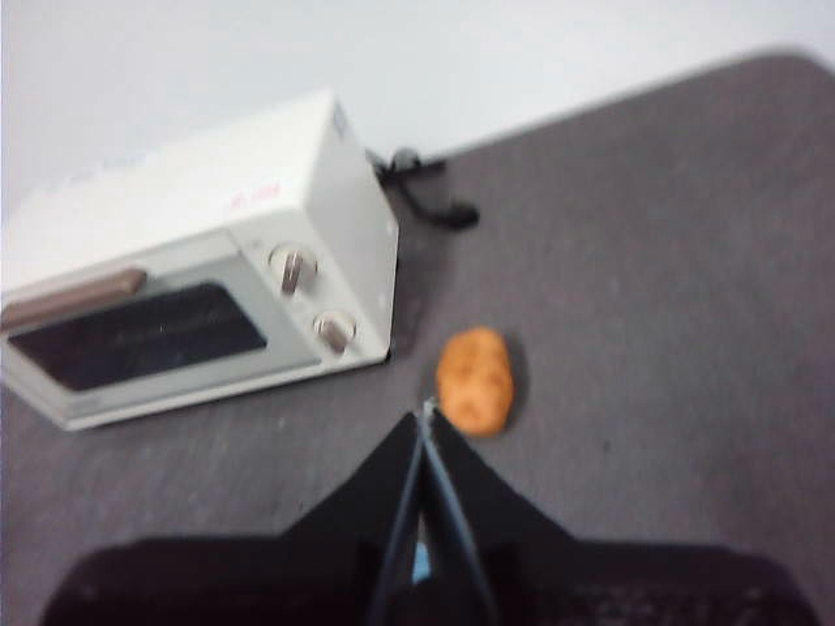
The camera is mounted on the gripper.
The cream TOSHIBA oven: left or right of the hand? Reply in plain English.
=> I'd say left.
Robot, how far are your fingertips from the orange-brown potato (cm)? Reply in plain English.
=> I'd put it at 32.3 cm.
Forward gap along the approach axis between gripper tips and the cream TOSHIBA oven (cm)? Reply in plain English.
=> Something like 32.5 cm.
